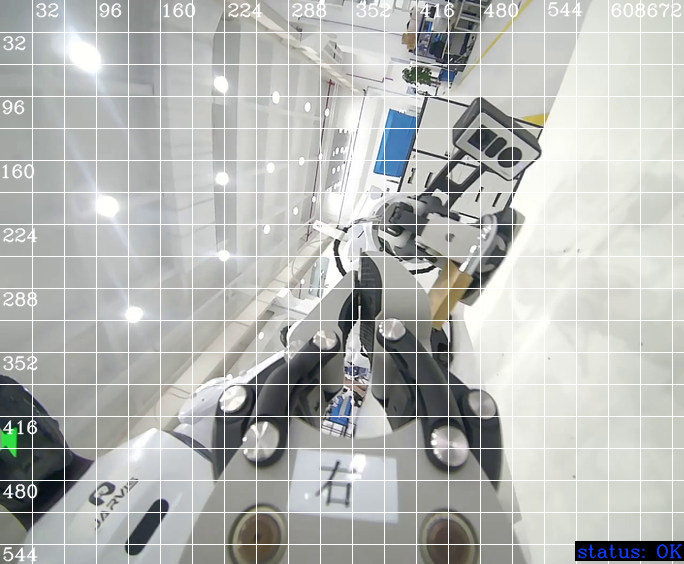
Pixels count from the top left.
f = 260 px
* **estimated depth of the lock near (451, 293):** 19.7 cm
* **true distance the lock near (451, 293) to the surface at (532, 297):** 23.1 cm
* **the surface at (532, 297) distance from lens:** 34.5 cm
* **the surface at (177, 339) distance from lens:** 383.1 cm
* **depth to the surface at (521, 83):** 227.9 cm
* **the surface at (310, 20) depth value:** 462.5 cm
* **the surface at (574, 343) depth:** 25.3 cm
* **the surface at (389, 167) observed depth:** 204.6 cm
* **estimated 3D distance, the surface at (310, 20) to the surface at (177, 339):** 623.2 cm
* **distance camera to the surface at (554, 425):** 24.7 cm
